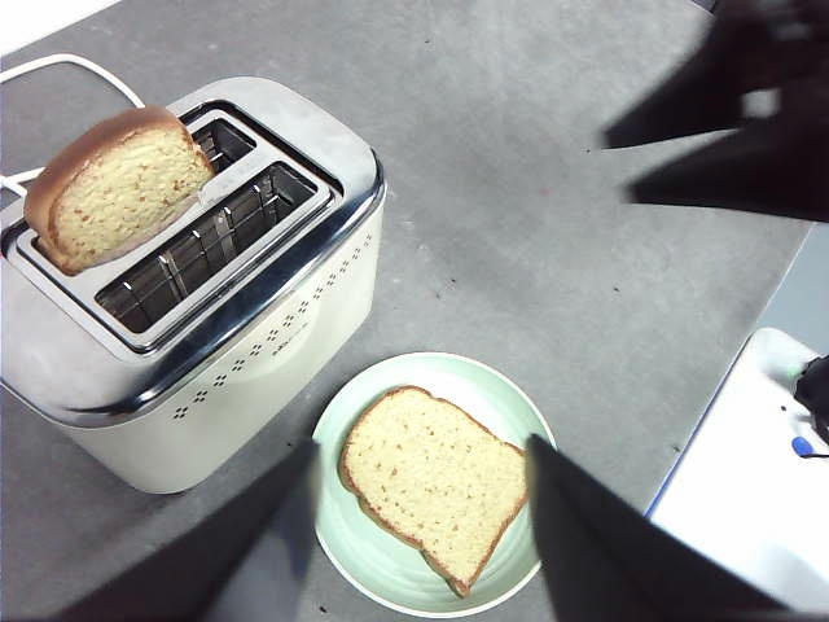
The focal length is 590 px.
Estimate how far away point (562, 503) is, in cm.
9.4
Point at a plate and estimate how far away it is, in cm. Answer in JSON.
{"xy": [378, 564], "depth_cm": 42.9}
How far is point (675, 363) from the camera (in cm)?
56.6
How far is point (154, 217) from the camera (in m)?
0.359
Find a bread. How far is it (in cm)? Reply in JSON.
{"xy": [430, 473], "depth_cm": 44.0}
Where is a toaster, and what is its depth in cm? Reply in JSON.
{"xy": [159, 355], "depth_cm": 30.7}
